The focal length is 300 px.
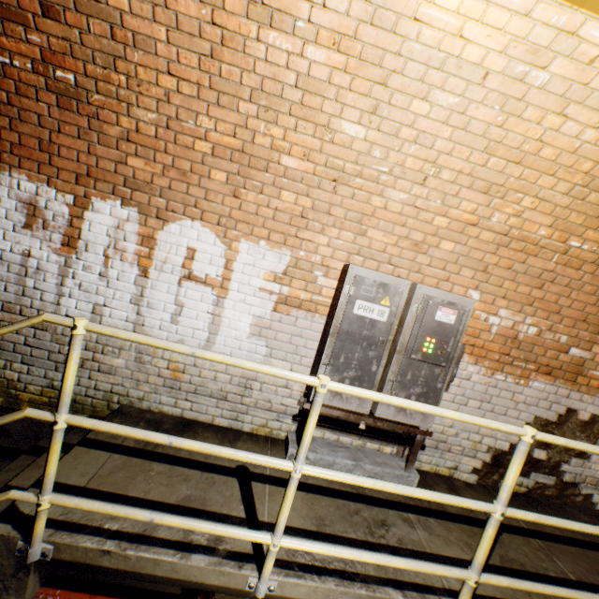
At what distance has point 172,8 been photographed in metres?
1.99

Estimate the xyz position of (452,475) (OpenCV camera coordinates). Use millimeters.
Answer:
(1704, 1965, 3336)

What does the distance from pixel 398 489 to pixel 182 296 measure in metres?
2.32

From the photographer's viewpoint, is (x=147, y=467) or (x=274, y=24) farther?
(x=147, y=467)

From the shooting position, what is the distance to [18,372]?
2.86 meters

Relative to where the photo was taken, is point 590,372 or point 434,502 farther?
point 590,372

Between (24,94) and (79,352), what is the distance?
236cm

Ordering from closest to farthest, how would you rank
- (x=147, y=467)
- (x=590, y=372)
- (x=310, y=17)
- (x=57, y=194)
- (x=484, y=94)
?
(x=310, y=17)
(x=484, y=94)
(x=147, y=467)
(x=57, y=194)
(x=590, y=372)

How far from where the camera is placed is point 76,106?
240cm

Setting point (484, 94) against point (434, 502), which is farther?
point (434, 502)

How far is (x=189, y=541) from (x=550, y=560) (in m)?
2.94

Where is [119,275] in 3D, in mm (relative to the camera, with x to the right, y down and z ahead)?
(-1678, -222, 2789)

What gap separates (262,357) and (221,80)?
7.73 feet

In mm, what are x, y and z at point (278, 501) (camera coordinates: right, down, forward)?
(-163, 1563, 2320)

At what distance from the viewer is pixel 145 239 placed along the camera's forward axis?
108 inches

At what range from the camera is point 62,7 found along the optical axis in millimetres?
2049

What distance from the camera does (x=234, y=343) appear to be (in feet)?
9.71

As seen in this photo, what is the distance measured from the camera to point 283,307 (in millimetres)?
2932

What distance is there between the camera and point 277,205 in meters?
2.70

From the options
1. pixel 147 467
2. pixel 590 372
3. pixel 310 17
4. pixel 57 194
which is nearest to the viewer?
pixel 310 17

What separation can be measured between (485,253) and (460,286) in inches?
15.0

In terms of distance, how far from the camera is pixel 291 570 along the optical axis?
5.99 feet

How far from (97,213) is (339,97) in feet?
7.45
